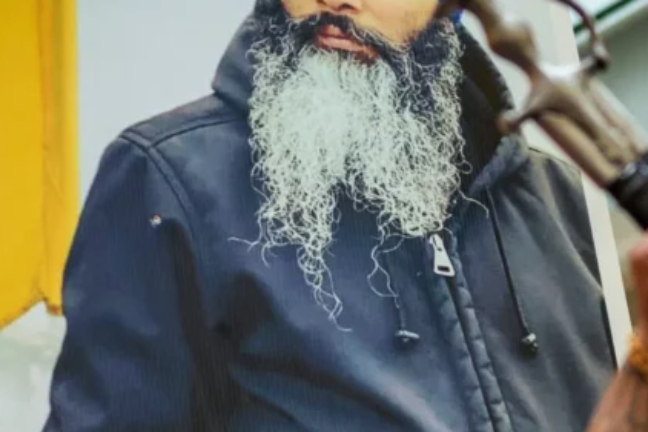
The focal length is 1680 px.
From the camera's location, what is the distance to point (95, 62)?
2.73 meters

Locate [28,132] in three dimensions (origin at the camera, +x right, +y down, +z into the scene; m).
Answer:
(-0.46, -0.13, 2.66)

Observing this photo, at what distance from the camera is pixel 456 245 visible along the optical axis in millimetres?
2747

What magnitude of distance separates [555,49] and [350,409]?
2.88 feet

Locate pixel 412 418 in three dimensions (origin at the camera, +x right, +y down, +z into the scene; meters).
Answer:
(0.13, 0.31, 2.54)

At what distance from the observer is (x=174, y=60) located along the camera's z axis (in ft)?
9.11

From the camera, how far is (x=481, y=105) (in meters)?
2.91

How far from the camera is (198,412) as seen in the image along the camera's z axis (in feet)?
8.19

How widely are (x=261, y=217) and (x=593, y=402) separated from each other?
0.62 meters

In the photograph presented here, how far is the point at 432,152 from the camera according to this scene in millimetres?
2818

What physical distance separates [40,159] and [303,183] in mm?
413

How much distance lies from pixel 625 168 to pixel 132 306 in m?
1.18

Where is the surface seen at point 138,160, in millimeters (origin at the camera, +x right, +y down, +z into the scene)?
(-288, -85, 2660)

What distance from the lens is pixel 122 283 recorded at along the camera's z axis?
257 cm

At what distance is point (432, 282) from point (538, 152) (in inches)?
15.9

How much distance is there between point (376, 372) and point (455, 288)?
0.22 m

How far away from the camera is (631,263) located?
1543 mm

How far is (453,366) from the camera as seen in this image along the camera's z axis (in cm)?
262
